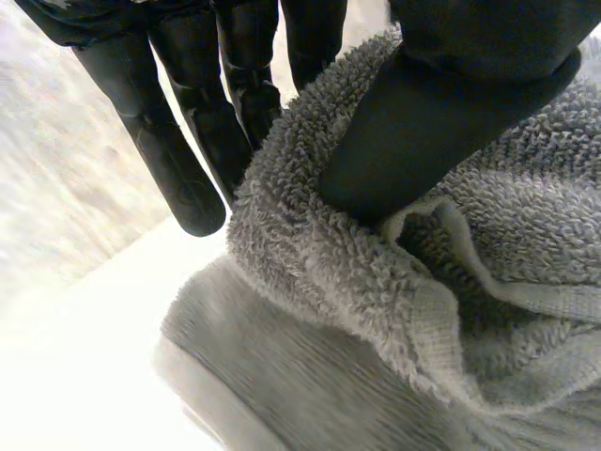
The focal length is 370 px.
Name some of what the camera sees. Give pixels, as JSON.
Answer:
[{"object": "towel", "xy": [376, 309]}]

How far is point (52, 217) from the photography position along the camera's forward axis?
0.566 meters

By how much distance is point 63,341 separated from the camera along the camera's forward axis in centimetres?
42.7

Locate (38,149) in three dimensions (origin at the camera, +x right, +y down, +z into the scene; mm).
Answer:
(-398, -119, 551)

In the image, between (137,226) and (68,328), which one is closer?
(68,328)

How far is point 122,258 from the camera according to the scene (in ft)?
1.833

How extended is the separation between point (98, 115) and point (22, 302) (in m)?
0.313

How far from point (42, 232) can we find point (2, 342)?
16.3cm

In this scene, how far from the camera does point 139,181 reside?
647 millimetres

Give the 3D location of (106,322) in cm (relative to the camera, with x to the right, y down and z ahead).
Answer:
(-22.6, 10.9, 42.4)

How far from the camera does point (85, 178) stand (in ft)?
1.945

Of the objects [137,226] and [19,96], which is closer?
[19,96]

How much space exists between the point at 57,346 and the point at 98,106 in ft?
1.260

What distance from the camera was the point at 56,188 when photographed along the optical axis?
22.38 inches

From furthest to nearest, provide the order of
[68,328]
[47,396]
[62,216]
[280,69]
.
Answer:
[280,69] → [62,216] → [68,328] → [47,396]

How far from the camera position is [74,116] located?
0.580 m

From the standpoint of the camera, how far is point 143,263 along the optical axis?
0.517 m

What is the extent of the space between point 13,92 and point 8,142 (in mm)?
73
